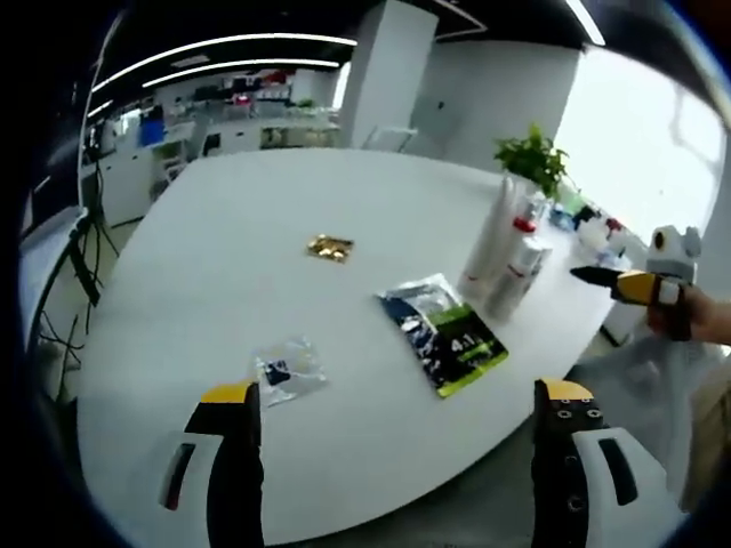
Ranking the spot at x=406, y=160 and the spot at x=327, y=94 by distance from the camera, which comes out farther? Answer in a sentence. Comparing the spot at x=327, y=94 and the spot at x=406, y=160, the more distant object is the spot at x=327, y=94.
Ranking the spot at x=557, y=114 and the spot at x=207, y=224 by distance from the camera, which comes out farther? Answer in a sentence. Comparing the spot at x=207, y=224 and the spot at x=557, y=114, the more distant object is the spot at x=557, y=114.
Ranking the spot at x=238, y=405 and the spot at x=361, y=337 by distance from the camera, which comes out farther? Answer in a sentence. Comparing the spot at x=361, y=337 and the spot at x=238, y=405, the more distant object is the spot at x=361, y=337.
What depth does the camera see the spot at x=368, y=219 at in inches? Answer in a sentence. The spot at x=368, y=219 has a depth from the camera of 18.6 inches.
